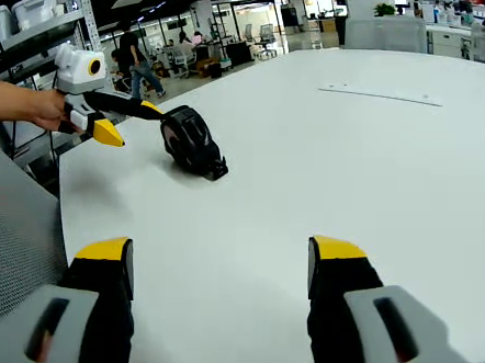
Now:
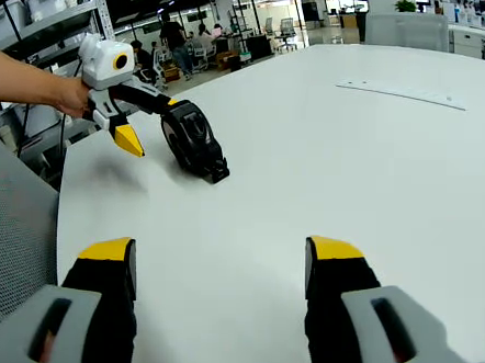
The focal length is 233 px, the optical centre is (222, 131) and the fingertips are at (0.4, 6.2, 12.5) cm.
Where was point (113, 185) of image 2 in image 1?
[115, 188]
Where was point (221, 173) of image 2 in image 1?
[221, 171]
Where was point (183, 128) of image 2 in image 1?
[185, 131]
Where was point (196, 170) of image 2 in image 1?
[197, 169]
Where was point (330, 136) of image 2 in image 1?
[318, 134]
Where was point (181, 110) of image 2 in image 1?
[182, 114]
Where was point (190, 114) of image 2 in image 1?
[190, 118]
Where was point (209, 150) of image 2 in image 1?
[207, 151]
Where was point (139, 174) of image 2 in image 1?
[139, 177]
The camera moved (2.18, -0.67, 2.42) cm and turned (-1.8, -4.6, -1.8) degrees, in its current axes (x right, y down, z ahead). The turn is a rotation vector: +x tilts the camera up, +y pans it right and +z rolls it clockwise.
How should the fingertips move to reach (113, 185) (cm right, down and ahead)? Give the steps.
In image 1: (115, 188)
Lens distortion: large, but it mostly cancels out here
Corrected for the turn = (115, 188) rotated by (1.8, 4.6, 1.8) degrees = (136, 176)
Shift in x = 136 - 113 = 23 px
Pixels from centre = 136 - 222 = -86 px
Depth = (focal length * move right - pixels from centre * move ahead) / shift = (233 * 2.18 - (-86) * 2.42) / 23 = (507.94 - (-208.12)) / 23 = 716.06 / 23 = 31.1 cm
Right of the camera ~ -16.1 cm
Down from the camera ~ 8.1 cm
From the fingertips = (right, down, depth) - fingertips = (-16.1, 8.1, 31.1) - (0.4, 6.2, 12.5) = (-16.5, 1.9, 18.6) cm
Would the fingertips close on that exact spot? no
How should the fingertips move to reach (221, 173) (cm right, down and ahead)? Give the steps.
In image 1: (221, 171)
Lens distortion: small
Corrected for the turn = (221, 171) rotated by (1.8, 4.6, 1.8) degrees = (239, 164)
Shift in x = 239 - 221 = 18 px
Pixels from centre = 239 - 222 = 17 px
Depth = (focal length * move right - pixels from centre * move ahead) / shift = (233 * 2.18 - 17 * 2.42) / 18 = (507.94 - 41.14) / 18 = 466.8 / 18 = 25.9 cm
Right of the camera = (x - centre x) * depth / focal length = (221 - 222) * 25.9 / 233 = -0.1 cm
Down from the camera = (y - centre y) * depth / focal length = (173 - 131) * 25.9 / 233 = 4.7 cm
From the fingertips = (right, down, depth) - fingertips = (-0.1, 4.7, 25.9) - (0.4, 6.2, 12.5) = (-0.5, -1.5, 13.4) cm
Would the fingertips close on that exact spot? no
